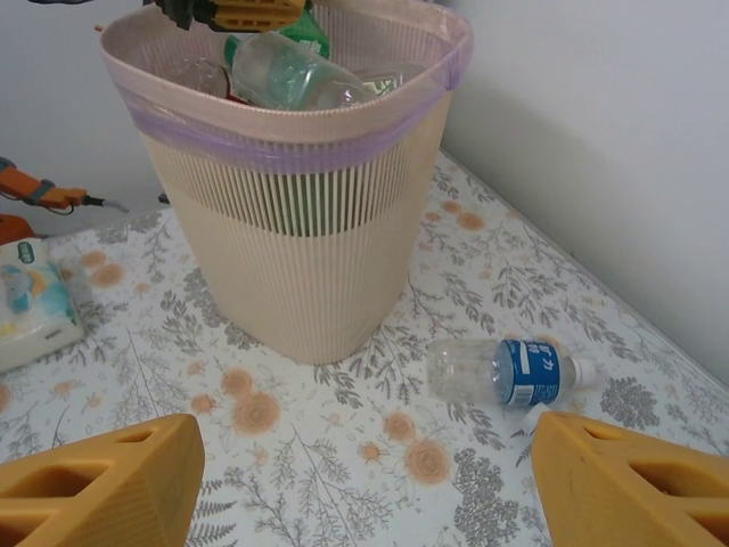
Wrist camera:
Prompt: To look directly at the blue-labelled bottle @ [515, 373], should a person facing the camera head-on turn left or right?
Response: Left.

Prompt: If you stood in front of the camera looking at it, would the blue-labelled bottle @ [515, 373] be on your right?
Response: No.

